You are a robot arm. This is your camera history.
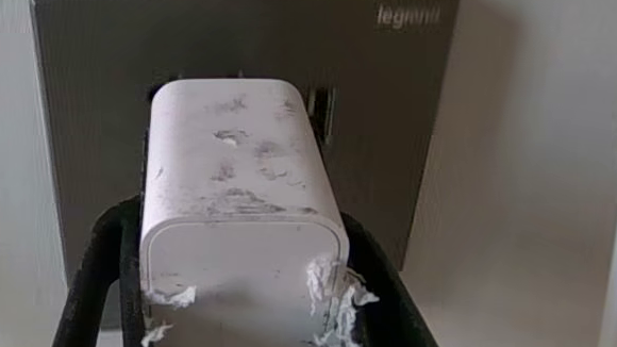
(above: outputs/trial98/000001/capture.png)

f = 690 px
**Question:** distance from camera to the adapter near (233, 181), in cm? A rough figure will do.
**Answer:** ~10 centimetres.

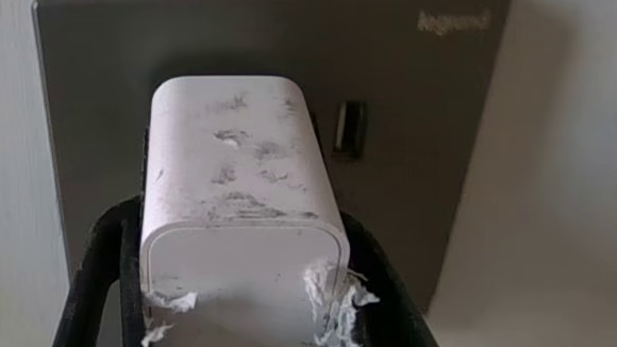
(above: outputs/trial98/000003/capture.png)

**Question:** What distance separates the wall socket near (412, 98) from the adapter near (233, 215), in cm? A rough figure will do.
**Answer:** ~6 centimetres.

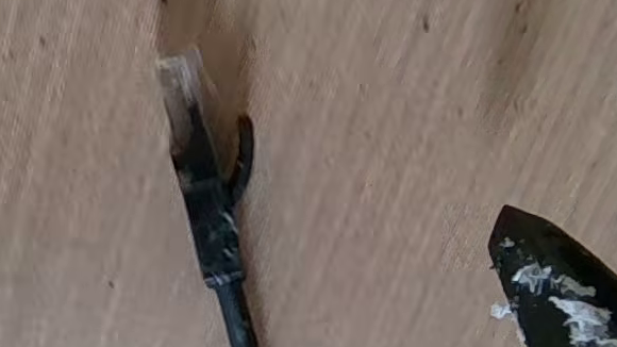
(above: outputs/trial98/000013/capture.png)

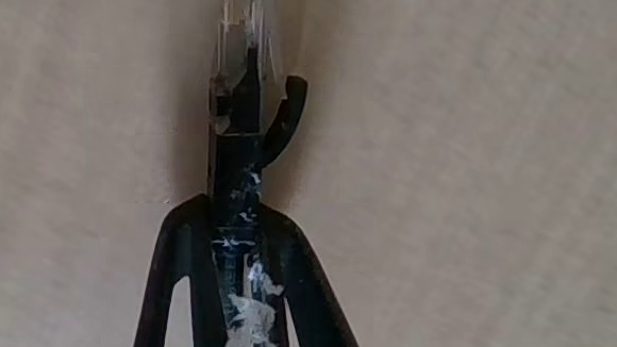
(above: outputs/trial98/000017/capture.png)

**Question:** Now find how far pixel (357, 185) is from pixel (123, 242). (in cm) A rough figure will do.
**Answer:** ~5 centimetres.

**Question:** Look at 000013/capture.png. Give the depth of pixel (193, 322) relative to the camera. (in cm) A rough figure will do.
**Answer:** ~15 centimetres.

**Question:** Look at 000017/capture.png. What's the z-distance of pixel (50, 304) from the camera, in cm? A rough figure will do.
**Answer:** ~13 centimetres.

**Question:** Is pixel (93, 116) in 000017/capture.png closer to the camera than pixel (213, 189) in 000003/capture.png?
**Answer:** No.

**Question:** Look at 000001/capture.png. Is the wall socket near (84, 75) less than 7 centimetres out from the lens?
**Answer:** No.

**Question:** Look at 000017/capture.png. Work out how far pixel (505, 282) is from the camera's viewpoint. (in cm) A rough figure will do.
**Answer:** ~14 centimetres.

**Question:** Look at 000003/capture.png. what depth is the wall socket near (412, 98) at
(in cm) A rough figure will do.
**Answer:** ~15 centimetres.

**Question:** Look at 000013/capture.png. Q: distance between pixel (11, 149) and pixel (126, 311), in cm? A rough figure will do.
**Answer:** ~4 centimetres.

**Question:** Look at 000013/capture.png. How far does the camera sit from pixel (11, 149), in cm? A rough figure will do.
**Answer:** ~13 centimetres.

